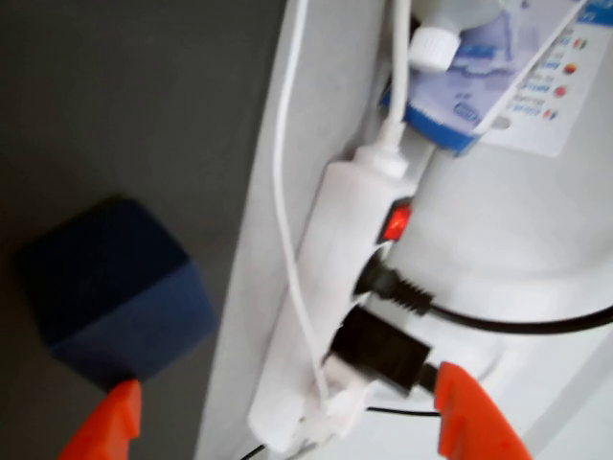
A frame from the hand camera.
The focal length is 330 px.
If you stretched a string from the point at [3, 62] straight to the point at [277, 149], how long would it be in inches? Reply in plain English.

The estimated distance from the point at [277, 149] to the point at [3, 62] is 4.7 inches.

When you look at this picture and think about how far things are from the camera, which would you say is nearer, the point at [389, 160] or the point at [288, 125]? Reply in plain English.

In the comparison between the point at [389, 160] and the point at [288, 125], the closer to the camera is the point at [288, 125].

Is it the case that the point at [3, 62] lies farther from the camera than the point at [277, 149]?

no

